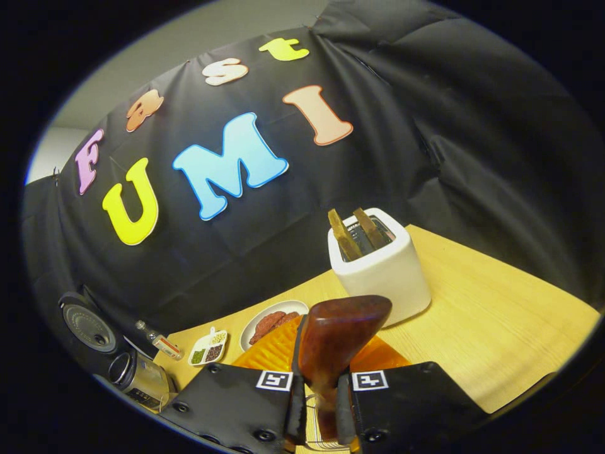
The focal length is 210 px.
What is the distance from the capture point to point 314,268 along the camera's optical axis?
2.295ft

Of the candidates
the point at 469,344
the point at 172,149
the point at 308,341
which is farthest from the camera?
the point at 172,149

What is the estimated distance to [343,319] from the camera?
0.06 meters

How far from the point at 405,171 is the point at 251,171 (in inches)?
21.60

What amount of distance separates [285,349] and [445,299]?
29.3 cm

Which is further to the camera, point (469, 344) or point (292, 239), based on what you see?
point (292, 239)

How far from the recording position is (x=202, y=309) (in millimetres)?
669

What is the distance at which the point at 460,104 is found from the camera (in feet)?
1.18

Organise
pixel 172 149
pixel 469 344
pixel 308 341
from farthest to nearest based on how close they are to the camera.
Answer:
pixel 172 149 > pixel 469 344 > pixel 308 341

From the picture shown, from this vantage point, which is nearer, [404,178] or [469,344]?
[469,344]

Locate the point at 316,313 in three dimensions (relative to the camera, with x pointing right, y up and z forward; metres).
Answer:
(0.005, -0.035, 0.067)

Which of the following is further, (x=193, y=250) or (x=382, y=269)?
(x=193, y=250)

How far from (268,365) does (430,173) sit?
2.611 ft

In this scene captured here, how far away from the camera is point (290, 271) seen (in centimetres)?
69.1

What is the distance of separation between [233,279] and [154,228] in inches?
14.62

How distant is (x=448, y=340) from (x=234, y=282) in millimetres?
664

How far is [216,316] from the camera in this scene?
682 millimetres

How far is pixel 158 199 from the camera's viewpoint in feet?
1.93

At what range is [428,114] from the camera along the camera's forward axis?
50.0 centimetres

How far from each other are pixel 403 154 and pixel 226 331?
0.90m

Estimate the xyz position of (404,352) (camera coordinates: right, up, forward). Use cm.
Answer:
(13.9, -20.2, 20.3)

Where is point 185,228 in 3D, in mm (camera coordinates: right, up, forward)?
(-412, -4, 621)

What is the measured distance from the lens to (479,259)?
0.26 meters
